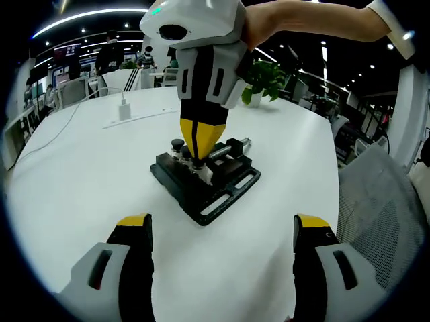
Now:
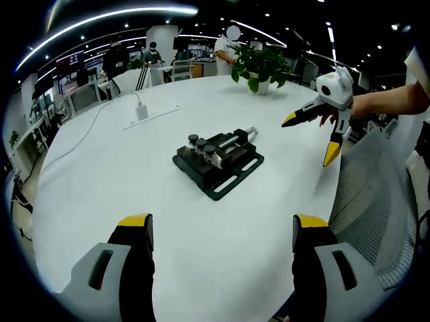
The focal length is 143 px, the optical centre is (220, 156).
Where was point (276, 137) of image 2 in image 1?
[272, 152]
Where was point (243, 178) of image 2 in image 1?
[237, 197]
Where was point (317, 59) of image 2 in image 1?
[308, 78]
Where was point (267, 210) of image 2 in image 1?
[268, 238]
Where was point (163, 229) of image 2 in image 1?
hidden
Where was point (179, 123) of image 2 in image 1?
[163, 127]
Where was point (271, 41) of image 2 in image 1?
[263, 57]
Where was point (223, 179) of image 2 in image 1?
[213, 197]
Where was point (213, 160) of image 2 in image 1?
[202, 174]
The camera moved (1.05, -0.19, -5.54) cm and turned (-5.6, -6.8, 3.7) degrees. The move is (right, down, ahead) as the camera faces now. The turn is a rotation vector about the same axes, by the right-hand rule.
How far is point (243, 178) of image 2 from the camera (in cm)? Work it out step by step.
Match in image 1: (237, 197)
Lens distortion: small
With the camera's turn undone = (237, 197) rotated by (5.6, 6.8, -3.7) degrees = (256, 181)
Parallax in x = 256 - 243 = 13 px
Pixels from centre = 256 - 220 = 36 px
Depth = (focal length * move right - pixels from centre * move ahead) / parallax = (143 * 1.05 - 36 * (-5.54)) / 13 = (150.15 - (-199.44)) / 13 = 349.59 / 13 = 26.9 cm
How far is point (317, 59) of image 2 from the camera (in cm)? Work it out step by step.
Match in image 1: (308, 78)
Lens distortion: too large to triangulate
Estimated depth ~ 329.1 cm
